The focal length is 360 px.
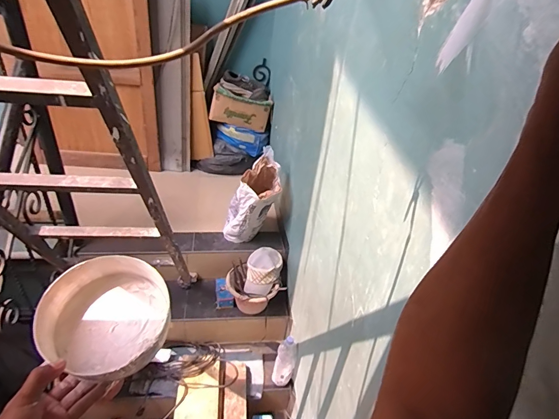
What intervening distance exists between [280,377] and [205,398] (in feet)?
1.174

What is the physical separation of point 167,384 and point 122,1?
79.92 inches

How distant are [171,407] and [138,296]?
1285 mm

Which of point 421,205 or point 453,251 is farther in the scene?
point 421,205

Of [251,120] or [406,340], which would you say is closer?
[406,340]

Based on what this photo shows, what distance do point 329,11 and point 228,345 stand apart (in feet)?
5.244

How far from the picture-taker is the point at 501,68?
46.0cm

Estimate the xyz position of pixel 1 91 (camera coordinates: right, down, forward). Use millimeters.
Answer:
(-504, -215, 660)

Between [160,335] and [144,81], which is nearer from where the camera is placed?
[160,335]

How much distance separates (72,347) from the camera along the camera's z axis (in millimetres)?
549

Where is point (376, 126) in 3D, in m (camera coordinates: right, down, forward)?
(0.220, -0.190, 0.829)

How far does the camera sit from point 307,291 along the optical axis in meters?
1.467

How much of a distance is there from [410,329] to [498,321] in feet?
0.216

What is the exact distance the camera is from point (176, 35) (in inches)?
87.40

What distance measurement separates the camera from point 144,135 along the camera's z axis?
2422 millimetres

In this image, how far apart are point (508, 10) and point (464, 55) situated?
0.276ft

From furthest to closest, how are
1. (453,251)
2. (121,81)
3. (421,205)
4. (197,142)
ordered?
1. (197,142)
2. (121,81)
3. (421,205)
4. (453,251)

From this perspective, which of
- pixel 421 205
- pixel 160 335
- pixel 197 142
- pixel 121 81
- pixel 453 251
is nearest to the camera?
pixel 453 251

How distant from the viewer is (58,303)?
1.851 ft

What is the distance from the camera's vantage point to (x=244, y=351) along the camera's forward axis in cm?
191.6

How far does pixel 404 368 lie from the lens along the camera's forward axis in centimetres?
29.6

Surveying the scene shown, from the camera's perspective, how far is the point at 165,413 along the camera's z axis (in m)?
1.634

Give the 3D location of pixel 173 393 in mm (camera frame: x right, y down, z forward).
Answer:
(-485, 841, 1660)
